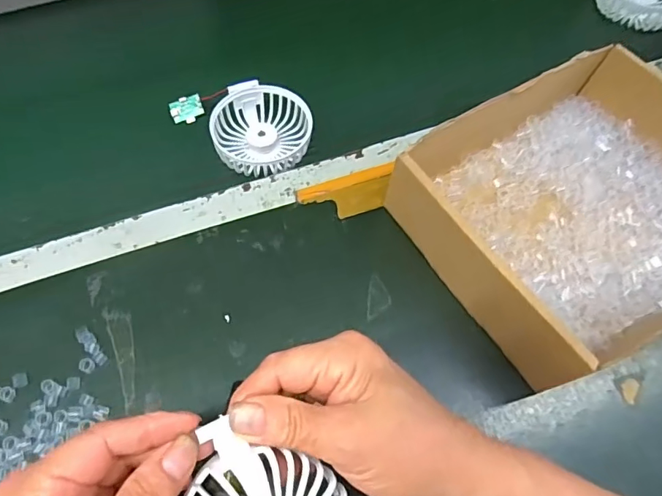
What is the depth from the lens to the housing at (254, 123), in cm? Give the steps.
Opposite edges: (208, 128), (313, 128)
Physical span parallel to the image plane ≈ 9.6 cm
Span in the image = 313 − 208 = 105 px
Focal length ≈ 490 px
Distance = focal length × physical span / span in the image = 490 × 9.6 / 105 = 44.8 cm
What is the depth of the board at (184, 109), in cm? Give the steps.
Opposite edges: (170, 115), (202, 104)
Physical span parallel to the image plane ≈ 3.3 cm
Span in the image = √((202 − 170)² + (115 − 104)²) = 34 px
Distance = focal length × physical span / span in the image = 490 × 3.3 / 34 = 47.6 cm
